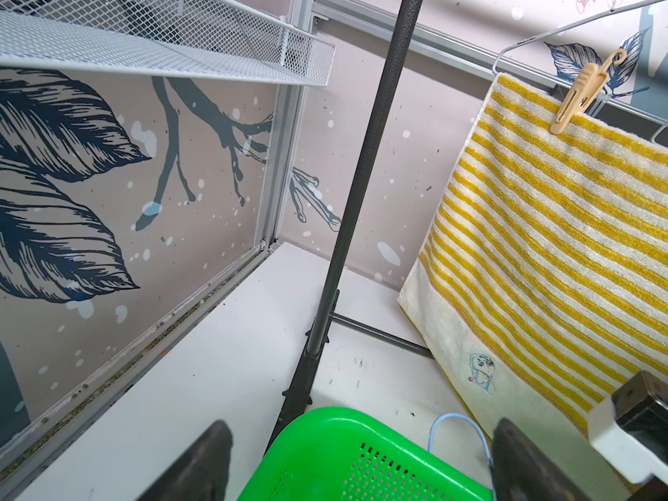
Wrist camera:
> To grab the clothespin at x=591, y=79, should the gripper head right or left in the camera's view?
Right
> Would cropping away the left half of the photo leave the part of the striped towel at x=569, y=220 in it?
Yes
